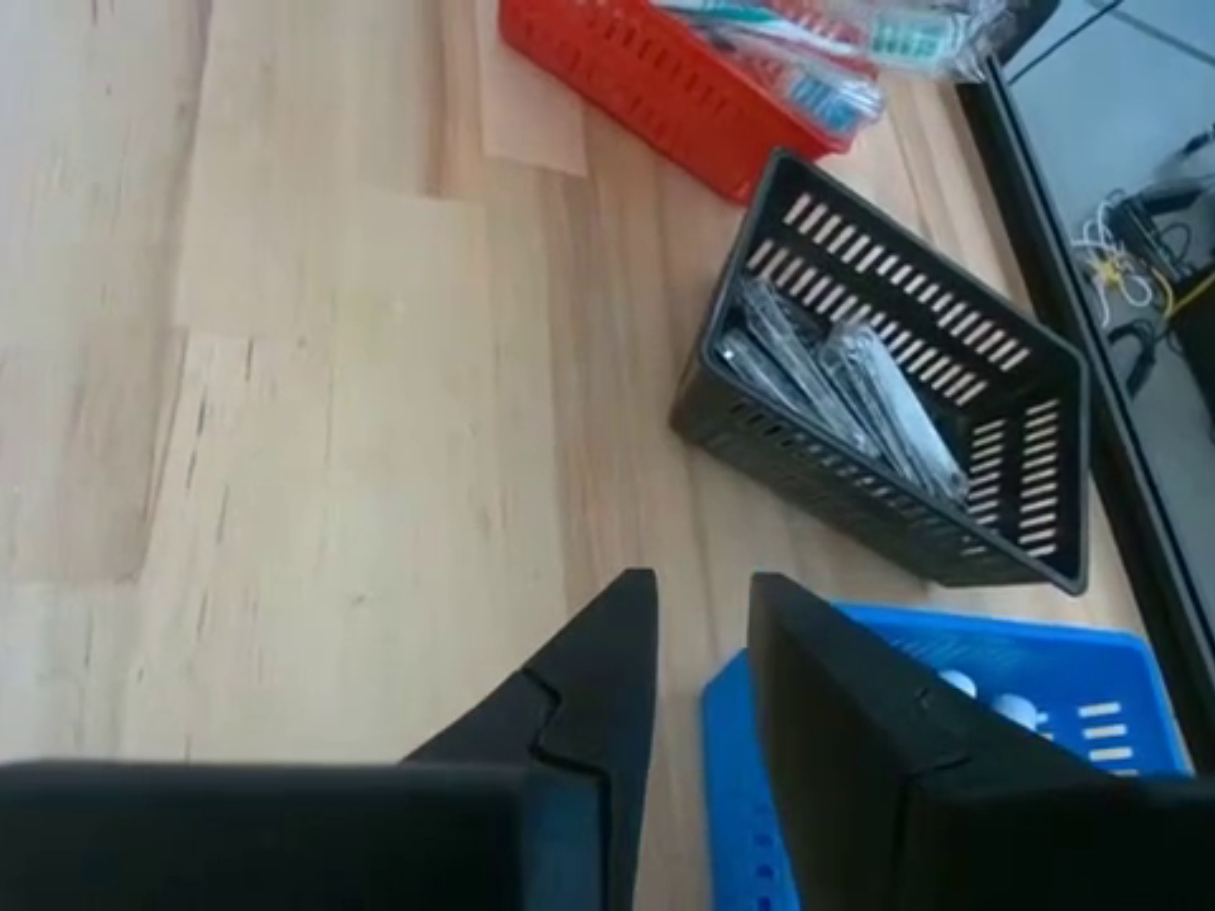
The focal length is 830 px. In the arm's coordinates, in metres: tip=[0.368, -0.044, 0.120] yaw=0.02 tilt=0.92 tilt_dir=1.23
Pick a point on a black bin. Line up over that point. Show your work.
Black bin: at (998, 378)
Spot straight below the gripper: (469, 743)
Error right in the picture ≈ 0.198 m
Error up in the picture ≈ 0.154 m
Picture right, in the arm's axes = (cos(yaw), sin(yaw)) = (cos(0.02), sin(0.02)) = (1.000, 0.020)
Picture up, in the arm's axes = (-sin(yaw), cos(yaw)) = (-0.020, 1.000)
Move = error right × picture right + error up × picture up = 0.198 × (1.000, 0.020) + 0.154 × (-0.020, 1.000) = (0.195, 0.158) m
Target = tip + move = (0.368, -0.044) + (0.195, 0.158) = (0.563, 0.114) m
Length of the move = √(0.195² + 0.158²) = 0.251 m
Lined up before moving (within 0.02 m)? 0.251 ≥ 0.02, so no
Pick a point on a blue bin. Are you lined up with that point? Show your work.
Blue bin: at (1084, 671)
Spot straight below the gripper: (469, 743)
Error right in the picture ≈ 0.194 m
Error up in the picture ≈ 0.031 m
Picture right, in the arm's axes = (cos(yaw), sin(yaw)) = (cos(0.02), sin(0.02)) = (1.000, 0.020)
Picture up, in the arm's axes = (-sin(yaw), cos(yaw)) = (-0.020, 1.000)
Move = error right × picture right + error up × picture up = 0.194 × (1.000, 0.020) + 0.031 × (-0.020, 1.000) = (0.193, 0.035) m
Target = tip + move = (0.368, -0.044) + (0.193, 0.035) = (0.561, -0.009) m
Length of the move = √(0.193² + 0.035²) = 0.196 m
Lined up (within 0.02 m)? 0.196 ≥ 0.02, so no
